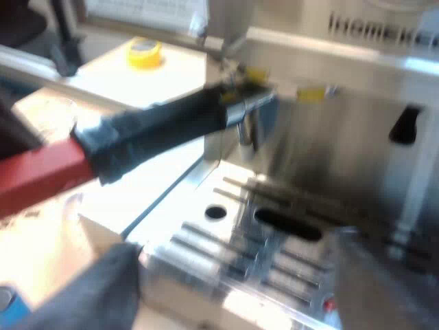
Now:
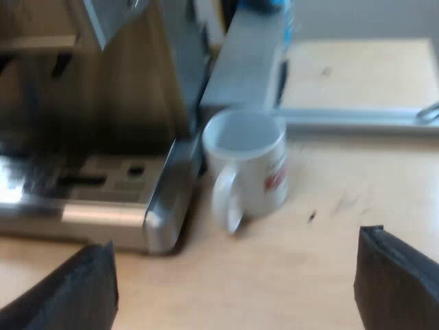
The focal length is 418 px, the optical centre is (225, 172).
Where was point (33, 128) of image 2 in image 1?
[315, 198]
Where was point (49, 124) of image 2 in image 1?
[345, 201]
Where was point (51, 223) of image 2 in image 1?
out of view
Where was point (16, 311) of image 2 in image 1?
on the gripper
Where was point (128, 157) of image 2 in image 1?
out of view
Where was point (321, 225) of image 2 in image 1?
out of view
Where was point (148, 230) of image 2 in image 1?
out of view
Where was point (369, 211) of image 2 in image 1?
out of view
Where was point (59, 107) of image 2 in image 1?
[381, 189]
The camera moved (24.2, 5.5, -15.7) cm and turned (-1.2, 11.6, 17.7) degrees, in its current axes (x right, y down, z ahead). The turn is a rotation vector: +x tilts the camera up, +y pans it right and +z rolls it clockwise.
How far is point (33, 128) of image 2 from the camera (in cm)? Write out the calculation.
In image 1: (315, 198)
Lens distortion: small
Corrected for the turn = (315, 198) rotated by (1.2, -11.6, -17.7) degrees = (232, 174)
Disparity in x = 232 - 33 = 199 px
Pixels from centre = 232 - 225 = 7 px
Depth = (focal length * move right - pixels from centre * move ahead) / disparity = (418 * 24.2 - 7 * (-15.7)) / 199 = (10115.6 - (-109.9)) / 199 = 10225.5 / 199 = 51.4 cm
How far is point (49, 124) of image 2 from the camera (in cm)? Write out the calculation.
In image 1: (345, 201)
Lens distortion: small
Corrected for the turn = (345, 201) rotated by (1.2, -11.6, -17.7) degrees = (260, 168)
Disparity in x = 260 - 49 = 211 px
Pixels from centre = 260 - 225 = 35 px
Depth = (focal length * move right - pixels from centre * move ahead) / disparity = (418 * 24.2 - 35 * (-15.7)) / 211 = (10115.6 - (-549.5)) / 211 = 10665.1 / 211 = 50.5 cm
